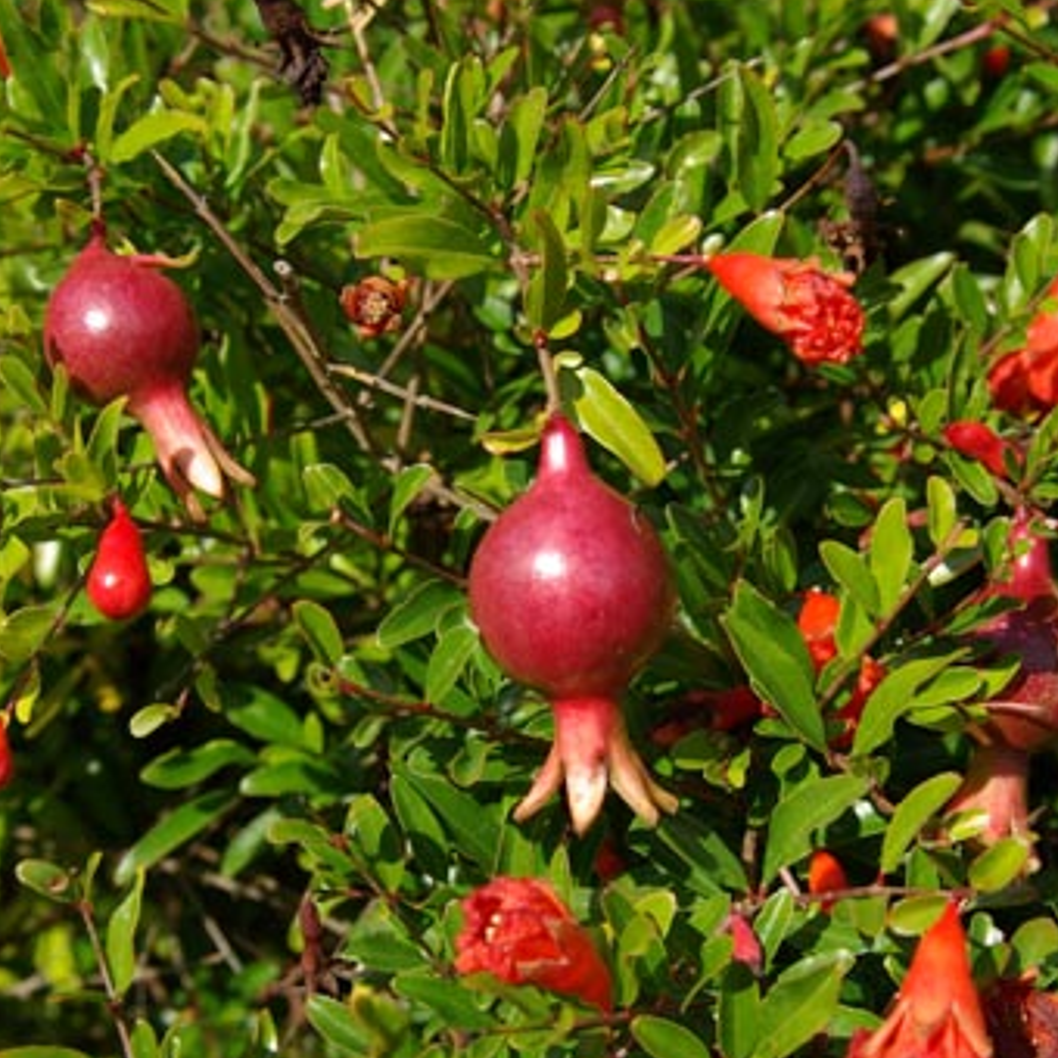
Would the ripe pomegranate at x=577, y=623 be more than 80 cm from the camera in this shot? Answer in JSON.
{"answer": false}
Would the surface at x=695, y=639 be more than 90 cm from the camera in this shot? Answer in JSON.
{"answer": false}
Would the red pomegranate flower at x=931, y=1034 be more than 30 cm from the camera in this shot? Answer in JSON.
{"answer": true}
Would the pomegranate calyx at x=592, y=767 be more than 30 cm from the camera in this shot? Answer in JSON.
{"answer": true}
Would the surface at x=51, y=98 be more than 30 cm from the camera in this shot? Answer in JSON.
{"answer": true}
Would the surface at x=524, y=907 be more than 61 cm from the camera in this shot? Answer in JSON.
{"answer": false}
